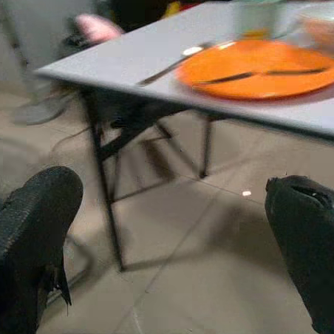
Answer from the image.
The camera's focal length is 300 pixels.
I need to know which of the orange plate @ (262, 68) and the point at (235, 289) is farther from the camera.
the point at (235, 289)
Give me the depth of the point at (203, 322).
approximately 854 mm
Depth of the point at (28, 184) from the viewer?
approximately 76 mm
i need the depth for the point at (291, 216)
approximately 85 mm
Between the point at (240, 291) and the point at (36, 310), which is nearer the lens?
the point at (36, 310)
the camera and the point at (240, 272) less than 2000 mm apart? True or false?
true
